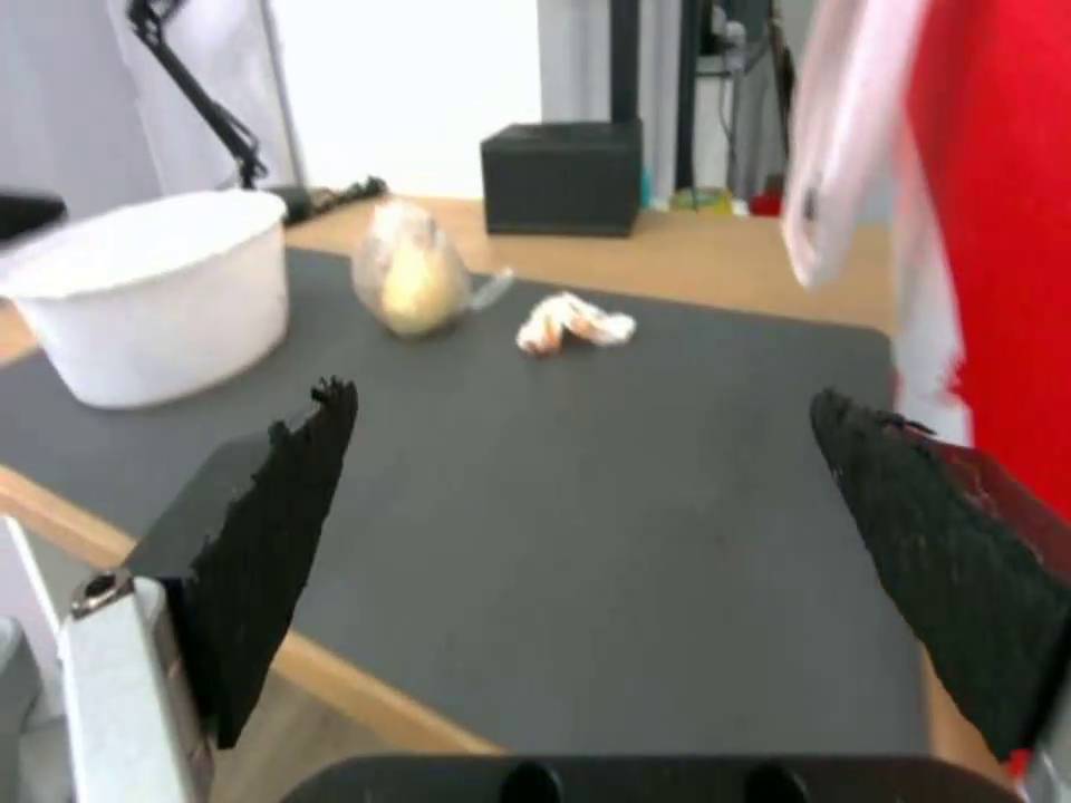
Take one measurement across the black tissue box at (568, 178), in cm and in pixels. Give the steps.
Actual size ≈ 20.6 cm
Edge pixels: (483, 178), (640, 178)
Size in the image = 640 - 483 = 157 px
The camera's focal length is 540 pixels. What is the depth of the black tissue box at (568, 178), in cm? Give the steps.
Distance = focal length * actual size / size in the image = 540 * 20.6 / 157 = 70.9 cm
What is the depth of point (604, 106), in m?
1.003
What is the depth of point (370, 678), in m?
0.270
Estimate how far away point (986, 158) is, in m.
0.160
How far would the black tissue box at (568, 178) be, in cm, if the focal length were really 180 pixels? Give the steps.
Distance = focal length * actual size / size in the image = 180 * 20.6 / 157 = 23.6 cm
